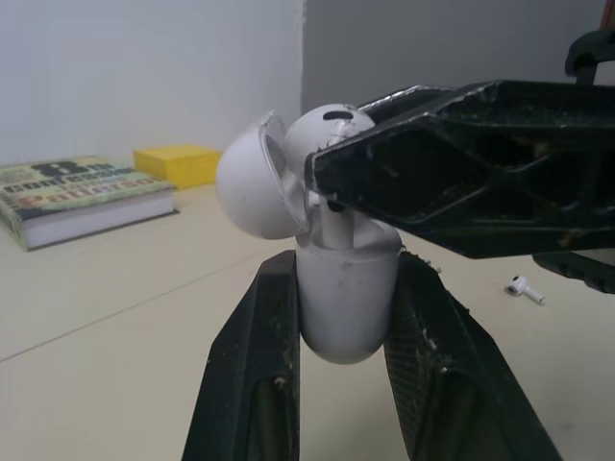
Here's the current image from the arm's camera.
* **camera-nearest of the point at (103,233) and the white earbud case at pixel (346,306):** the white earbud case at pixel (346,306)
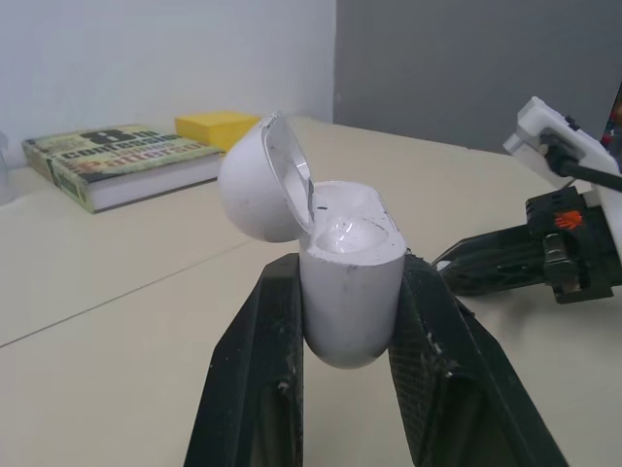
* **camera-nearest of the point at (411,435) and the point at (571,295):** the point at (411,435)
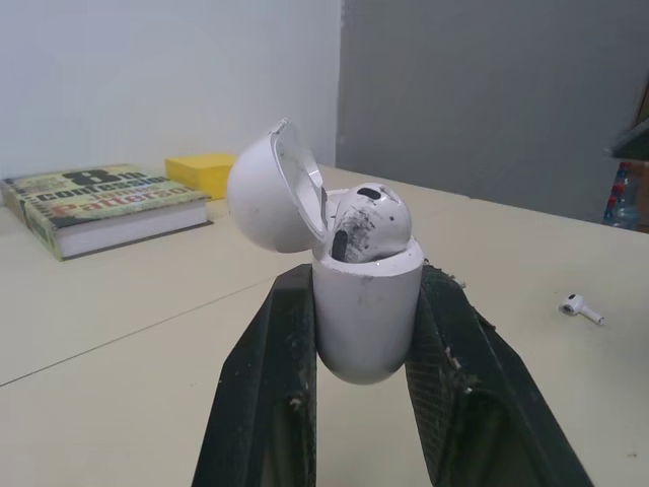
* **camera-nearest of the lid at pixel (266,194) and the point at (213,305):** the lid at pixel (266,194)
